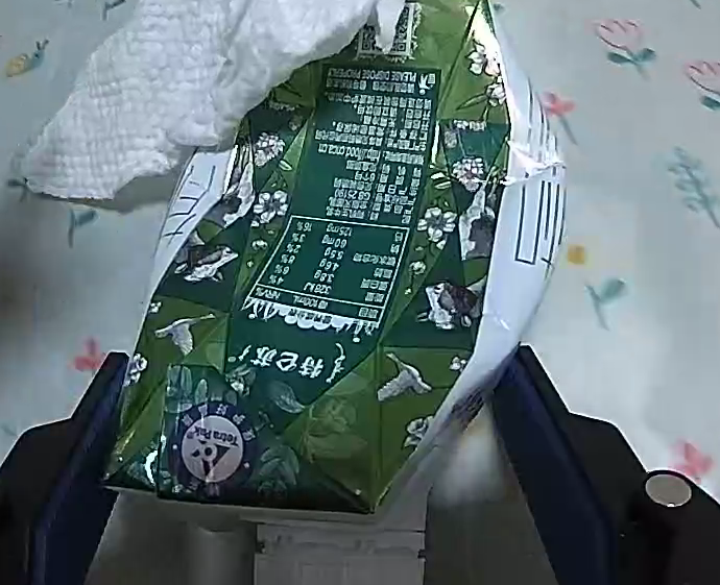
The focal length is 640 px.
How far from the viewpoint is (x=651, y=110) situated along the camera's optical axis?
159 millimetres

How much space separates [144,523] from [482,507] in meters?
0.071

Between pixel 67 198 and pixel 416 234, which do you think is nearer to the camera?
pixel 416 234

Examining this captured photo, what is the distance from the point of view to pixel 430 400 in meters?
0.095

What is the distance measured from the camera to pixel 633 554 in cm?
7.3

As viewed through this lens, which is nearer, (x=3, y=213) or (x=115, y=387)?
(x=115, y=387)

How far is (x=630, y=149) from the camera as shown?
6.07 inches

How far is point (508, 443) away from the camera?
0.365ft

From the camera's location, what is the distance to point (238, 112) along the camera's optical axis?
121 mm

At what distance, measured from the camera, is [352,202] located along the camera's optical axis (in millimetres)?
112

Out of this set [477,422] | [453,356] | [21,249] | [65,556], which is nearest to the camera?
[65,556]

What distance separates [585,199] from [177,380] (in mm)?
105

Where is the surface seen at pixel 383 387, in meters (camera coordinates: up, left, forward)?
(-0.014, -0.003, 0.095)

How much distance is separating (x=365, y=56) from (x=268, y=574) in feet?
0.335

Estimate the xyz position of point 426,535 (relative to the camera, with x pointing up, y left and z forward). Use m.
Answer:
(-0.049, -0.013, 0.122)

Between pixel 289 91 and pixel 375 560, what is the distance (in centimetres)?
9.2

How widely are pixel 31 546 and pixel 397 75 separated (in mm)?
102

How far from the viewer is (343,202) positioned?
11.3cm

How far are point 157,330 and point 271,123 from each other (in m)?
0.047

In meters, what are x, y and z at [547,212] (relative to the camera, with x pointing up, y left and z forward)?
(0.013, -0.033, 0.109)

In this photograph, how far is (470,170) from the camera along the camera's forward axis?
0.111 metres

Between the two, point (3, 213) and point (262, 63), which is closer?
point (262, 63)

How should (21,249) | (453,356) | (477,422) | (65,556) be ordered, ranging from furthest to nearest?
(21,249), (477,422), (453,356), (65,556)
